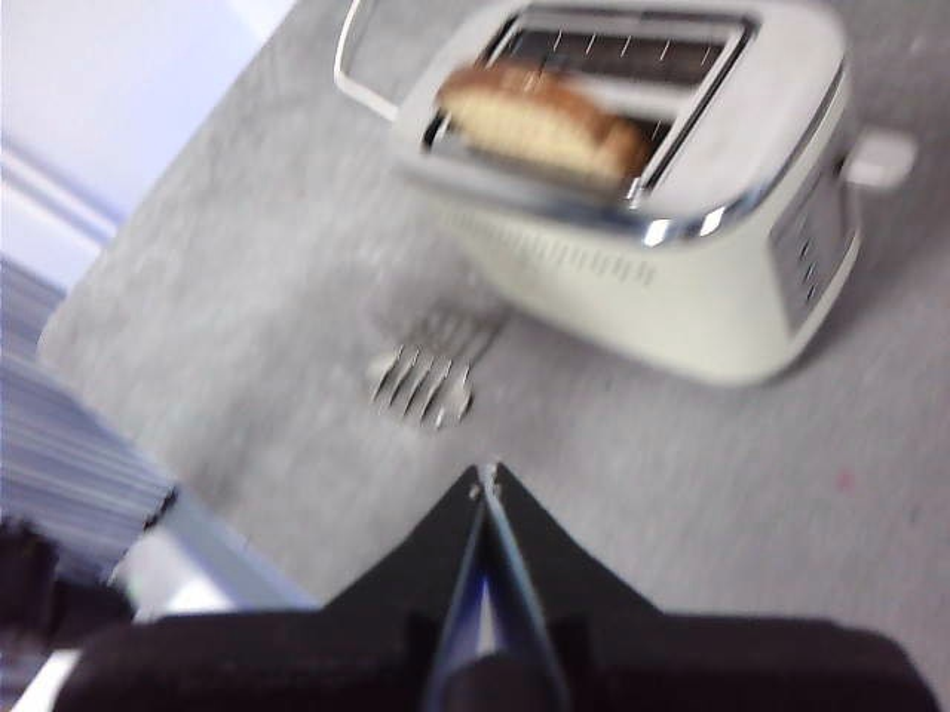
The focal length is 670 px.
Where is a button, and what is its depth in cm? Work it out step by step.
Position in the image: (876, 157)
Opposite edges: (853, 149), (909, 171)
Span in the image = √((909 - 853)² + (171 - 149)²) = 60 px
True span ≈ 2.7 cm
Depth = focal length · true span / span in the image = 670 · 2.7 / 60 = 30.2 cm
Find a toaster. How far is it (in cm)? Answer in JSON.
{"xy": [698, 284], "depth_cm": 31.9}
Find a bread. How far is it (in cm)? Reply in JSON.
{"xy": [542, 126], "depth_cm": 31.6}
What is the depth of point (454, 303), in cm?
57.5
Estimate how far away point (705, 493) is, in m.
0.411
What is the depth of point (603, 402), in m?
0.470
